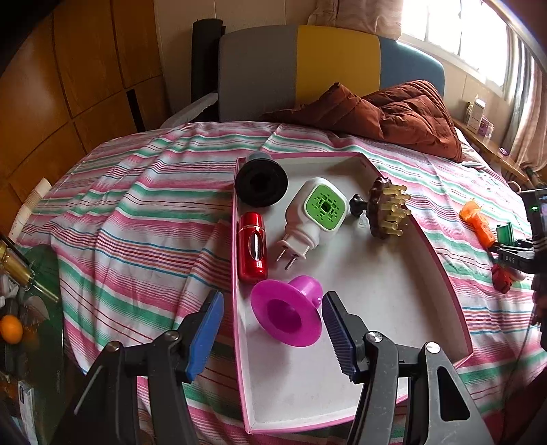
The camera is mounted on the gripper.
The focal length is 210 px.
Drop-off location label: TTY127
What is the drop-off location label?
The drop-off location label is TTY127.

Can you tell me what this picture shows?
A black robot gripper reaches over a pink-rimmed bin holding several colourful objects, set on a striped bedspread in a bedroom.

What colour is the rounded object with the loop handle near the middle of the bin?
It is bright purple.

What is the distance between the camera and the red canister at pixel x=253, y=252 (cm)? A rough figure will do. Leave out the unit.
18

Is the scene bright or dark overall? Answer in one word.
Bright

